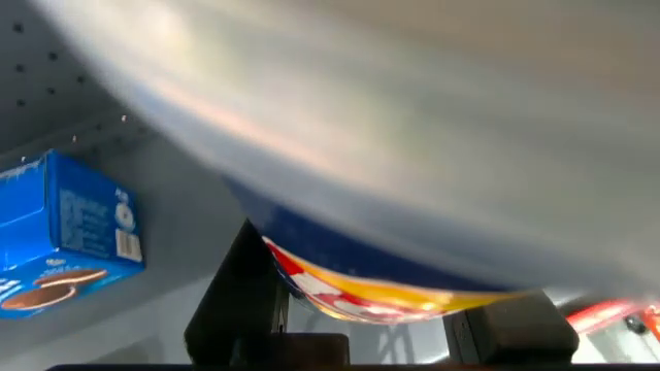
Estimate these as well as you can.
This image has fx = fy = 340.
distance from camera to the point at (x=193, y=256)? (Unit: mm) About 285 mm.
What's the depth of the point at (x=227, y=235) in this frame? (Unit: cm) Approximately 28.8 cm.
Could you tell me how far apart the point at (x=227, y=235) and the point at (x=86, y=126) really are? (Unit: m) About 0.159 m, straight-line.
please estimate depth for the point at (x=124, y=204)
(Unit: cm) The depth is 28.7 cm.
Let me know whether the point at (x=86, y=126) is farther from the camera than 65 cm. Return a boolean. false
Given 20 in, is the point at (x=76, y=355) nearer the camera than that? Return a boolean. true
